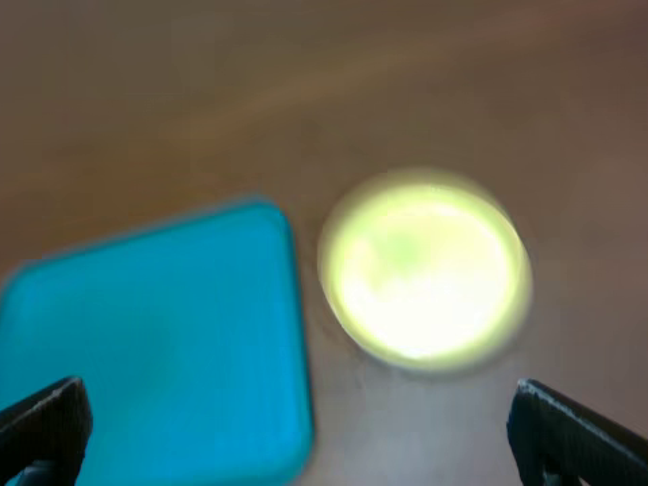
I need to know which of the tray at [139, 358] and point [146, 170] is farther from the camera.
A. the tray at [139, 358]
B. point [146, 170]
B.
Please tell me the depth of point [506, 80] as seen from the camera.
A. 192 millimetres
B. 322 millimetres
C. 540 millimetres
C.
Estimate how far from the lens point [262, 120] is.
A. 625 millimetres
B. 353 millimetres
A.
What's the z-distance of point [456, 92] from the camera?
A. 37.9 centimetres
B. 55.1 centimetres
B.
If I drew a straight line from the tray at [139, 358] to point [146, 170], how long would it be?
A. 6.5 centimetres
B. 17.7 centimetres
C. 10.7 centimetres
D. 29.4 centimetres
D.
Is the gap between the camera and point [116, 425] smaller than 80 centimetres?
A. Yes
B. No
A.
